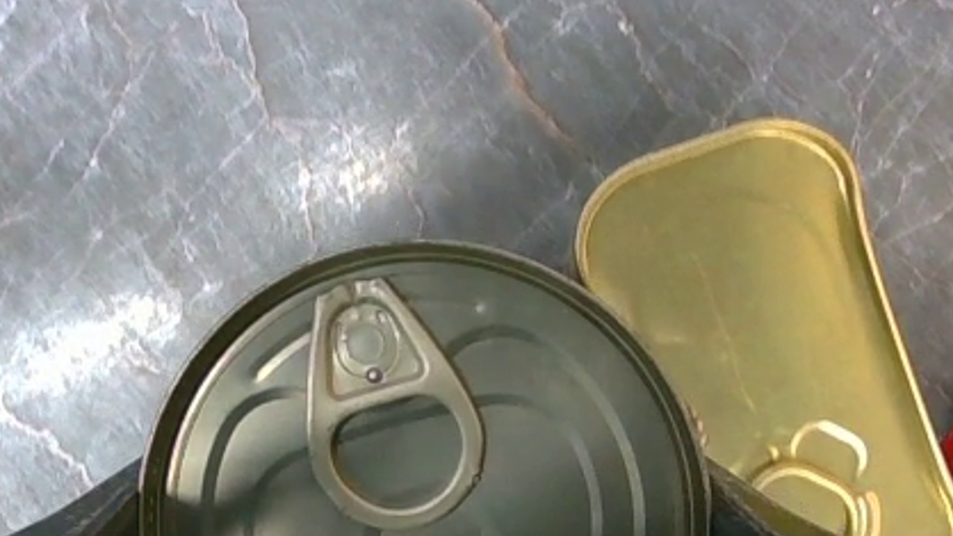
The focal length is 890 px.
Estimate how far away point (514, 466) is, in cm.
11.5
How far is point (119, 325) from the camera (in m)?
0.23
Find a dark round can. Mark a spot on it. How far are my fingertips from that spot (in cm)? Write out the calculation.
Where the fingertips would meet: at (424, 471), depth ≈ 14.9 cm
Dark round can: at (427, 486), depth ≈ 11.4 cm
Ahead = object depth - fingertip depth = 11.4 - 14.9 = -3.5 cm
Right of the fingertips ≈ 0.1 cm
Down from the fingertips ≈ -0.2 cm
Distance = sqrt(ahead^2 + right^2 + down^2) = sqrt((-3.5)^2 + 0.1^2 + (-0.2)^2) = 3.5 cm
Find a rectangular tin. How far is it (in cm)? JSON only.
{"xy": [726, 242], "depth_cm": 16.9}
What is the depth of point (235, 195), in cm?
22.2
